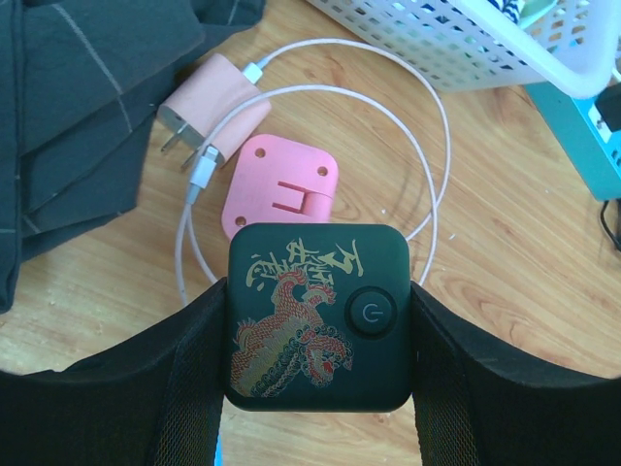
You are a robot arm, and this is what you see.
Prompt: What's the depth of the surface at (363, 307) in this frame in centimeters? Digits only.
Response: 11.7

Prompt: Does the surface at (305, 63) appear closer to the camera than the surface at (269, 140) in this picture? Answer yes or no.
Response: no

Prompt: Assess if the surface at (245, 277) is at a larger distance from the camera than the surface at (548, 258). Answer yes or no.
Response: no

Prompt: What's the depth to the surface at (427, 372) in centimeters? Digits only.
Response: 11.3

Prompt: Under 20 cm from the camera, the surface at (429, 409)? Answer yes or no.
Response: yes

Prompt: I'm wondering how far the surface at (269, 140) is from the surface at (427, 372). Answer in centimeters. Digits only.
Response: 16.0

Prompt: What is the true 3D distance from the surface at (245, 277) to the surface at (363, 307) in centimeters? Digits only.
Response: 3.5

